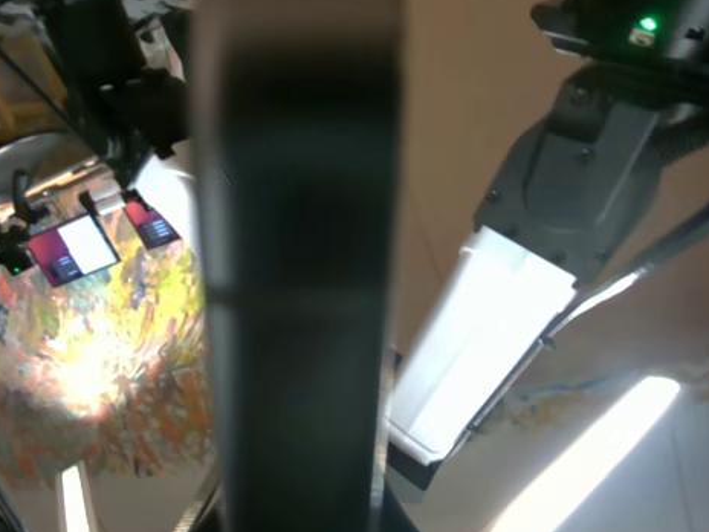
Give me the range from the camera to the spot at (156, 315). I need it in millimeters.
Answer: Roughly 2865 millimeters.
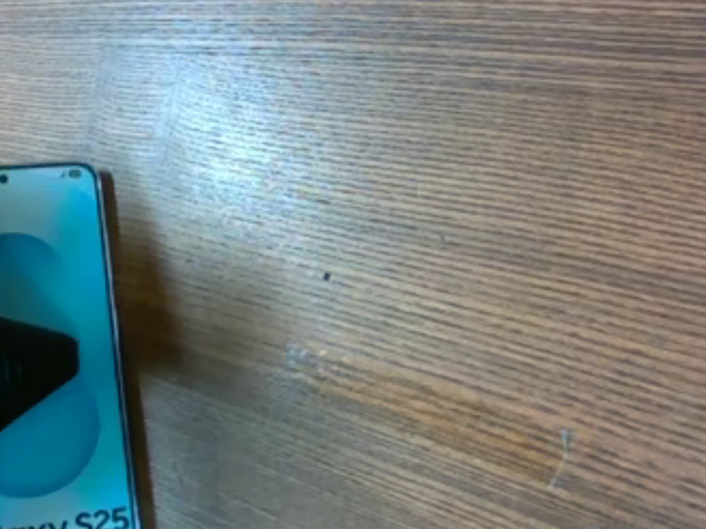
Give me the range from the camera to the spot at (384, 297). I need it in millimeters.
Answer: Roughly 217 millimeters.
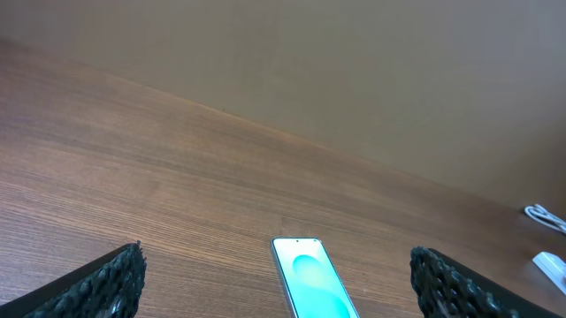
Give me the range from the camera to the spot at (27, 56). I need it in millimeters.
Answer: Roughly 490 millimeters.
